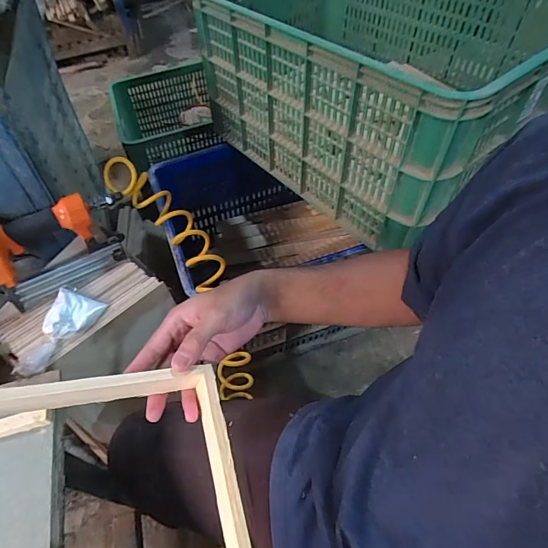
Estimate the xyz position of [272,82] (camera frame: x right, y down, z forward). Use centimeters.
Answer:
(-0.8, -34.4, 68.5)

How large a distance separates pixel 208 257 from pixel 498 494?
509 mm

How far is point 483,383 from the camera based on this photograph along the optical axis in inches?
9.74

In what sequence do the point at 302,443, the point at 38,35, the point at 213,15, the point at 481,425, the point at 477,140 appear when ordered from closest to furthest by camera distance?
1. the point at 481,425
2. the point at 302,443
3. the point at 477,140
4. the point at 213,15
5. the point at 38,35

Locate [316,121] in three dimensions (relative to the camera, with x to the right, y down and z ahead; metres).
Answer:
(0.066, -0.254, 0.641)

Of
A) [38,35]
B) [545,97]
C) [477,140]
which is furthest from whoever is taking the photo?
[38,35]

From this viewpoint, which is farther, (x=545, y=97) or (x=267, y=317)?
(x=545, y=97)

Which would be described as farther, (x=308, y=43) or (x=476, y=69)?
(x=476, y=69)

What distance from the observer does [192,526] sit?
52.4 centimetres

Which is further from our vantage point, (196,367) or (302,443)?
(302,443)

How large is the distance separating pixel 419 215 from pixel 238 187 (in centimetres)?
56.0

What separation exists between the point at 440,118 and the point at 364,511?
42.8cm

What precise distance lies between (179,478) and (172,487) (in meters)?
0.03

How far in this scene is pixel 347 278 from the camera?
42.7 centimetres

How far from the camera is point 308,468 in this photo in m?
0.42

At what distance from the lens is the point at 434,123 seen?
19.18 inches

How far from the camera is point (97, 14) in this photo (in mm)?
1817

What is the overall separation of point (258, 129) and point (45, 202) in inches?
17.50

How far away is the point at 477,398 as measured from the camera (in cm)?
24.8

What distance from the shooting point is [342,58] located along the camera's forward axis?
0.53 m

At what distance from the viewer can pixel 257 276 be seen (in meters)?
0.38

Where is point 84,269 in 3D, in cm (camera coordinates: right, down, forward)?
(-34.6, -0.8, 65.1)

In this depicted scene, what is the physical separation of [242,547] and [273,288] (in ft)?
0.71
